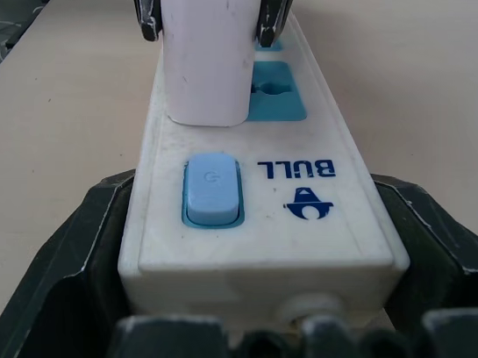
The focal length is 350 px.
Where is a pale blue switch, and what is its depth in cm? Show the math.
Location: (210, 182)
Edge pixels: (185, 189), (239, 189)
Apparent span = 239 − 185 = 54 px
Real span ≈ 1.1 cm
Depth = focal length × real span ÷ apparent span = 350 × 1.1 ÷ 54 = 7.1 cm
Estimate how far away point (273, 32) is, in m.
0.081
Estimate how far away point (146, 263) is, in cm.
6.2
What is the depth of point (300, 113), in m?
0.096
